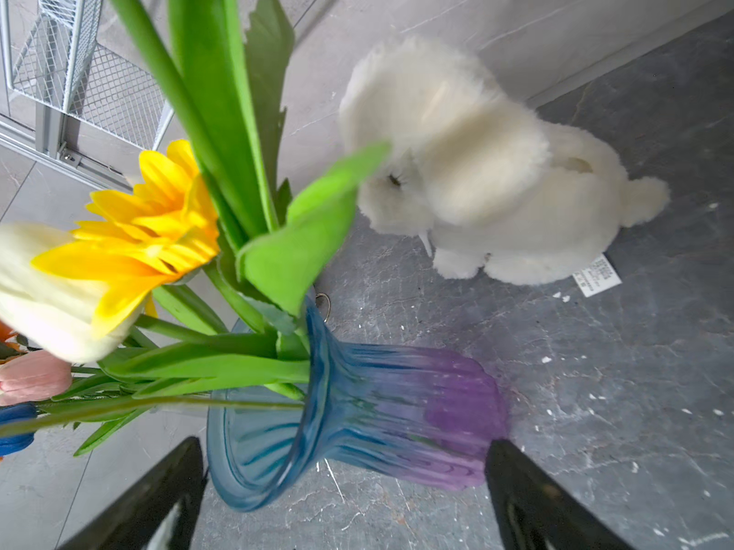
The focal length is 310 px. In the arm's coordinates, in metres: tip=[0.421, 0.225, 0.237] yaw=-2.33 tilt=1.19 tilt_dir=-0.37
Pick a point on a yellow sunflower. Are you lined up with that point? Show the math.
Yellow sunflower: pixel (149, 228)
Where the gripper would land if it went straight down: (556, 473)
Error right in the picture ≈ -0.018 m
Error up in the picture ≈ 0.051 m
Picture right, in the arm's axes = (cos(yaw), sin(yaw)) = (cos(-2.33), sin(-2.33)) = (-0.688, -0.725)
Picture up, in the arm's axes = (-sin(yaw), cos(yaw)) = (0.725, -0.688)
Move = error right · picture right + error up · picture up = -0.018 · (-0.688, -0.725) + 0.051 · (0.725, -0.688) = (0.049, -0.022) m
Goal = tip + move = (0.421, 0.225) + (0.049, -0.022) = (0.470, 0.203) m
Distance to move = √(0.049² + (-0.022)²) = 0.054 m
Lined up (within 0.02 m)? 0.054 ≥ 0.02, so no
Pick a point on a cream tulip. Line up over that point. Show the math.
Cream tulip: pixel (36, 296)
Where the gripper would land if it went straight down: (556, 473)
Error right in the picture ≈ -0.033 m
Error up in the picture ≈ 0.029 m
Picture right, in the arm's axes = (cos(yaw), sin(yaw)) = (cos(-2.33), sin(-2.33)) = (-0.688, -0.725)
Picture up, in the arm's axes = (-sin(yaw), cos(yaw)) = (0.725, -0.688)
Move = error right · picture right + error up · picture up = -0.033 · (-0.688, -0.725) + 0.029 · (0.725, -0.688) = (0.044, 0.004) m
Goal = tip + move = (0.421, 0.225) + (0.044, 0.004) = (0.465, 0.229) m
Distance to move = √(0.044² + 0.004²) = 0.044 m
Lined up already (within 0.02 m)? 0.044 ≥ 0.02, so no
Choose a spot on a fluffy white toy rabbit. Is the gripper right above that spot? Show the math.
Fluffy white toy rabbit: pixel (475, 181)
Where the gripper would land if it went straight down: (556, 473)
Error right in the picture ≈ 0.045 m (measured parallel to the ground, though from here the point appears left of the landing spot)
Error up in the picture ≈ 0.114 m
Picture right, in the arm's axes = (cos(yaw), sin(yaw)) = (cos(-2.33), sin(-2.33)) = (-0.688, -0.725)
Picture up, in the arm's axes = (-sin(yaw), cos(yaw)) = (0.725, -0.688)
Move = error right · picture right + error up · picture up = 0.045 · (-0.688, -0.725) + 0.114 · (0.725, -0.688) = (0.052, -0.111) m
Goal = tip + move = (0.421, 0.225) + (0.052, -0.111) = (0.473, 0.114) m
Distance to move = √(0.052² + (-0.111)²) = 0.123 m
Lined up (within 0.02 m)? 0.123 ≥ 0.02, so no
